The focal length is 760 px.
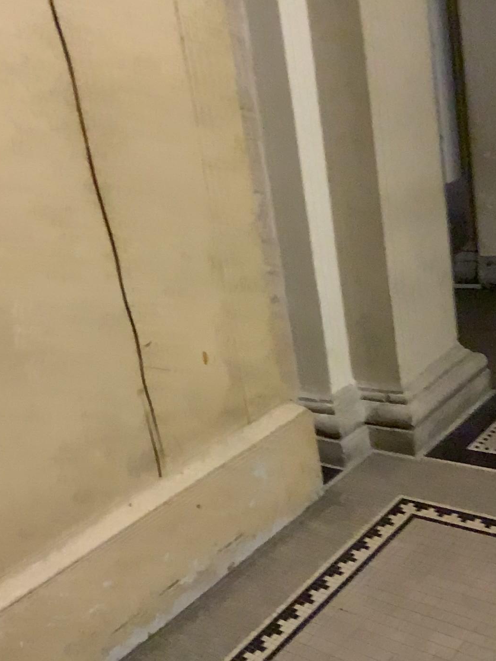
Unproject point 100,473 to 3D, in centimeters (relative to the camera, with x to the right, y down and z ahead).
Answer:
(-42, 40, 213)

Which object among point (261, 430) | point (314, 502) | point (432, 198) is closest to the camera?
point (261, 430)

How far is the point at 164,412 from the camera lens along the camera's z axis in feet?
7.56

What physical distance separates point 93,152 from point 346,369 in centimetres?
154

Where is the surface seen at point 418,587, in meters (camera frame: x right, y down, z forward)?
(0.49, 0.75, 2.23)

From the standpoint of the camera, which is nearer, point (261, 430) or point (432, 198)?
point (261, 430)

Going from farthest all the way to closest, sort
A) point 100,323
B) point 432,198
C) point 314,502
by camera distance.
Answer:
point 432,198 > point 314,502 > point 100,323

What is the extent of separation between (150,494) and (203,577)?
361mm

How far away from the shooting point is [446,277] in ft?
11.5

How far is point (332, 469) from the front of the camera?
301 centimetres

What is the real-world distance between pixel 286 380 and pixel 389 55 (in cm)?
131

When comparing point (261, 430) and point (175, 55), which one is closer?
point (175, 55)

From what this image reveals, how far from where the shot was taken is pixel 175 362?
233 centimetres

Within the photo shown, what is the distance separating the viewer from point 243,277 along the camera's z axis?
99.6 inches

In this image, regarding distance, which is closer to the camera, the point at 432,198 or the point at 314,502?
the point at 314,502

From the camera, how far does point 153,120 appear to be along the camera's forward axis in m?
2.20

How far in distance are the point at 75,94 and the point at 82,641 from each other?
1.46m

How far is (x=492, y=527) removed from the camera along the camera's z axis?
2.47 m

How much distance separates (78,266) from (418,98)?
1.78 meters

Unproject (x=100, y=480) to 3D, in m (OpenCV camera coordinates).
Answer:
(-0.42, 0.42, 2.13)

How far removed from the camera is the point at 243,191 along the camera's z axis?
8.19 feet

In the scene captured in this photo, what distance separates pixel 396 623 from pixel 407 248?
155 centimetres

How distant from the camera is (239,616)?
2.23 meters
